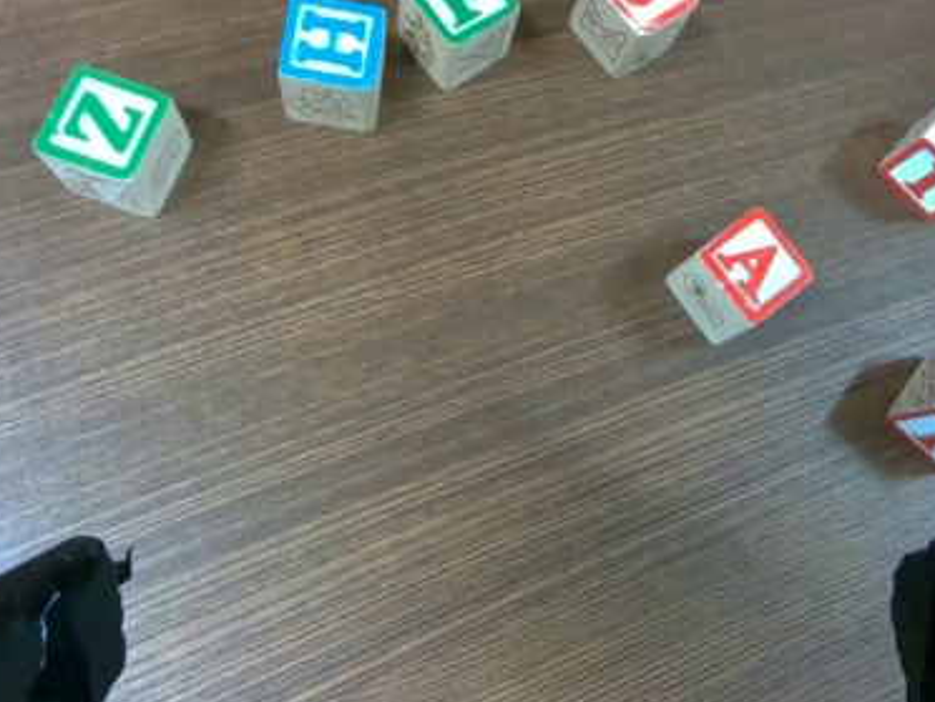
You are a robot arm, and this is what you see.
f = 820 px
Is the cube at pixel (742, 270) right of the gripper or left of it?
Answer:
right
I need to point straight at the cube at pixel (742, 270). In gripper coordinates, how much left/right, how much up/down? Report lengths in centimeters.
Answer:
right 6.9 centimeters, down 3.6 centimeters
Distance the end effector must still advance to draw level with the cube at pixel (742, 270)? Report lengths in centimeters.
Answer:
approximately 16.4 centimeters
